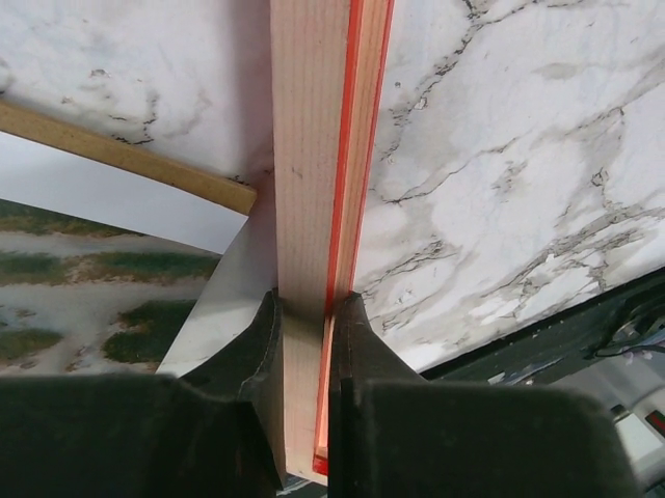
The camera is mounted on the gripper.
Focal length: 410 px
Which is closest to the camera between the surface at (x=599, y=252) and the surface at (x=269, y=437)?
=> the surface at (x=269, y=437)
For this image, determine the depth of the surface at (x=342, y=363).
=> approximately 8.4 centimeters
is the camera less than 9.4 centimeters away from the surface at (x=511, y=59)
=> no
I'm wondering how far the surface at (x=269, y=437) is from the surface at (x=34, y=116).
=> approximately 7.9 centimeters
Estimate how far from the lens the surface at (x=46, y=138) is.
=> approximately 8.4 centimeters
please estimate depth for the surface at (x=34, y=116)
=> approximately 8.1 centimeters
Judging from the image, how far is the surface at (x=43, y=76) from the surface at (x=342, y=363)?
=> approximately 8.4 centimeters
